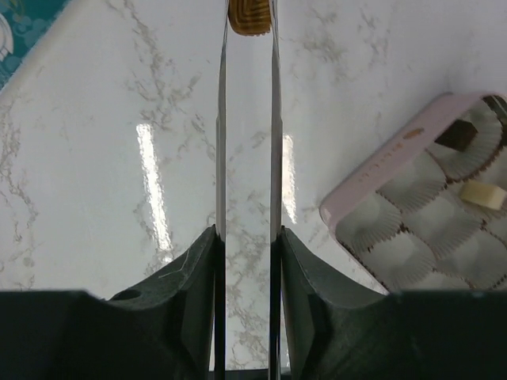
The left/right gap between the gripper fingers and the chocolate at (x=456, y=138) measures 7.6 in right.
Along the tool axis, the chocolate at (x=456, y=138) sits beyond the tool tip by 5.5 in.
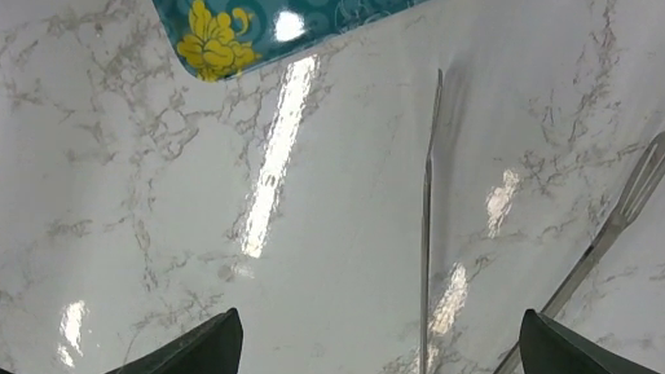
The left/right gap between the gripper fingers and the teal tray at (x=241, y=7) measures 3.2 in left.
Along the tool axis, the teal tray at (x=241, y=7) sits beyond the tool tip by 8.9 in.
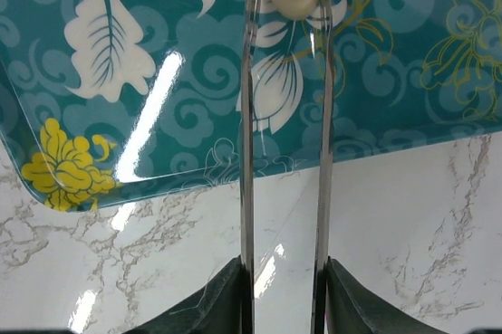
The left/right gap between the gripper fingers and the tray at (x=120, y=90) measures 3.4 in left.
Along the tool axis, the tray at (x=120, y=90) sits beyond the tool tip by 3.5 in.
